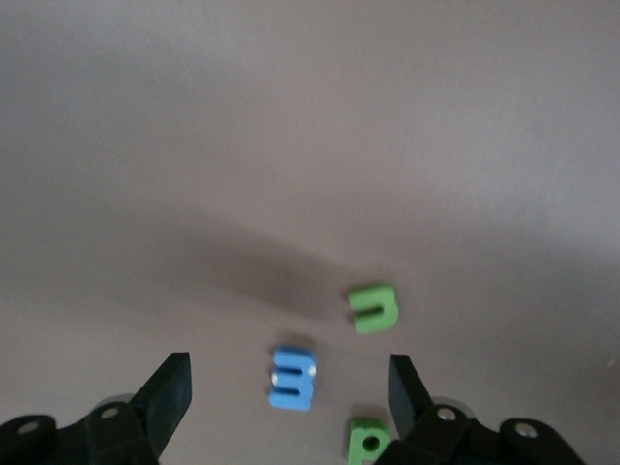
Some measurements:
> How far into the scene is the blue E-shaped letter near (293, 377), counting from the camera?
Depth: 21.1 cm.
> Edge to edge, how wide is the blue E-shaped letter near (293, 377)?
Something like 2.4 cm.
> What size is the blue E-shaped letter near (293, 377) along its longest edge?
3.7 cm end to end.
